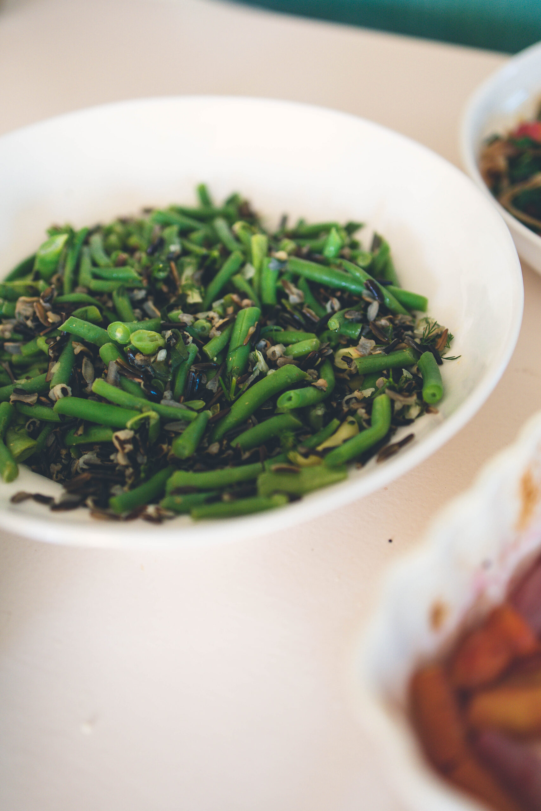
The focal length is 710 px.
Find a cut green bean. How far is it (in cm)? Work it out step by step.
Location: (238, 507)
Opposite edges: (190, 513), (288, 500)
Span in the image = √((288 - 190)² + (513 - 500)²) = 99 px
Real span ≈ 3.6 cm
Distance from the camera = focal length × real span / span in the image = 710 × 3.6 / 99 = 25.8 cm
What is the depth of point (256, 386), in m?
0.304
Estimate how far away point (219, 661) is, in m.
0.257
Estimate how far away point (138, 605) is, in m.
0.274
